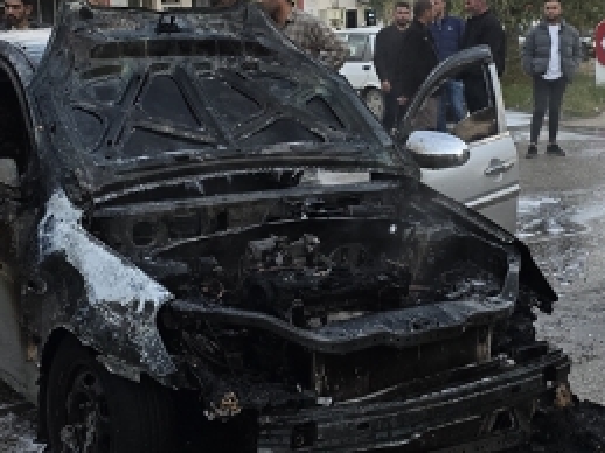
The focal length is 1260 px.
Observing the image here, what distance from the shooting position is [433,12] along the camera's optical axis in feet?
37.7

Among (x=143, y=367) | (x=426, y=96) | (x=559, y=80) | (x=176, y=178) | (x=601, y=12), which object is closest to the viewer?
(x=143, y=367)

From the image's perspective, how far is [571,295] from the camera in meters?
7.48

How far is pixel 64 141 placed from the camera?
15.5ft

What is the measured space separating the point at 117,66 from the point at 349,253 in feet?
4.14

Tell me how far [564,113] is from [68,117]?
13837 mm

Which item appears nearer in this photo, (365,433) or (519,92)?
(365,433)

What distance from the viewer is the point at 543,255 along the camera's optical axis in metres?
8.62

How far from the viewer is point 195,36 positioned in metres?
5.50

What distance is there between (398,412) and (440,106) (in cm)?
453

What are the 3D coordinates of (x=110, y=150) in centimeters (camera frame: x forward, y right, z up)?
(475, -73, 29)

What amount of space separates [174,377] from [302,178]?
4.71 ft

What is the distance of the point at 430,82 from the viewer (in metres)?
6.74

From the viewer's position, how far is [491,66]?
7039 mm

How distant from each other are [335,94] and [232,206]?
1.07 meters

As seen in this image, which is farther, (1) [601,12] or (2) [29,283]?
(1) [601,12]

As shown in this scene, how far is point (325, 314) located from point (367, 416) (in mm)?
465

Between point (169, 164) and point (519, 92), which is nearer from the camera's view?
point (169, 164)

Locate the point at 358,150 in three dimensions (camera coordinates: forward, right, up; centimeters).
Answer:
(523, 23, 31)

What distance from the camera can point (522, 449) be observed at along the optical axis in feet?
15.2

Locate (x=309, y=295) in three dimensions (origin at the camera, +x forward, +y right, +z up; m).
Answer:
(4.27, 0.02, -0.23)

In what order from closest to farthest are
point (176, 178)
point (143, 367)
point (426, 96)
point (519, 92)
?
point (143, 367), point (176, 178), point (426, 96), point (519, 92)

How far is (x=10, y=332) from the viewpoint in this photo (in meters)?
4.69
